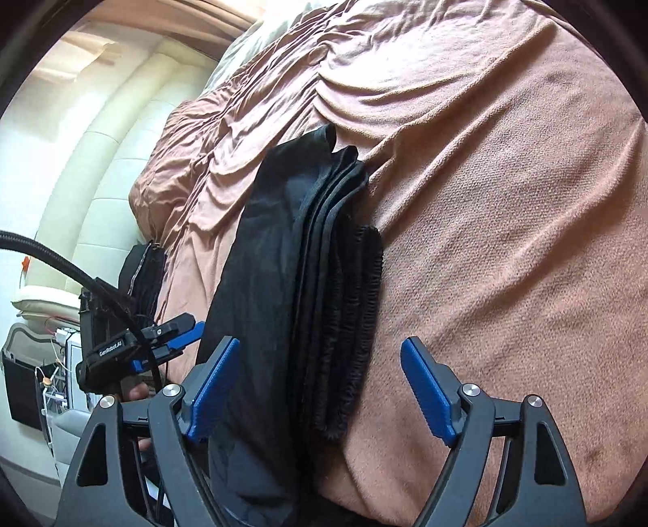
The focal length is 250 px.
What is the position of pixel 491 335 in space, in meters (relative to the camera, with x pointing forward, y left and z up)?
(0.096, -0.079, -0.029)

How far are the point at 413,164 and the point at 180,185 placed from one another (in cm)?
59.9

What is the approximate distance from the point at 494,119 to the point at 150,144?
4.102ft

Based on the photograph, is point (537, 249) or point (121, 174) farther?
point (121, 174)

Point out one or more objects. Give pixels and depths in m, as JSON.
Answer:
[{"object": "ribbed elastic waistband", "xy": [356, 324], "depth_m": 0.145}]

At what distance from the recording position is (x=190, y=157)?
545 millimetres

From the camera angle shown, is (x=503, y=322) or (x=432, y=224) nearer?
(x=503, y=322)

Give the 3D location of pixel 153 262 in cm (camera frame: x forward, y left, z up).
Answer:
(52.3, 41.5, 2.9)

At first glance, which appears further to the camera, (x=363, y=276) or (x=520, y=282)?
(x=363, y=276)

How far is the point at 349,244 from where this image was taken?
0.485 ft

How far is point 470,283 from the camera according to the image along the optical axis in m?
0.111

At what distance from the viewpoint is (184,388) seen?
7.4 cm

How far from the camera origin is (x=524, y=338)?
82 millimetres

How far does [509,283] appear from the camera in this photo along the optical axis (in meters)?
0.094

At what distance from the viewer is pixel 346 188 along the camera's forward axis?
151 mm

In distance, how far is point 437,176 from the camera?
0.129 m

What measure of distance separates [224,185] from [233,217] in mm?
110

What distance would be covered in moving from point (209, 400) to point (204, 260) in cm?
26.6
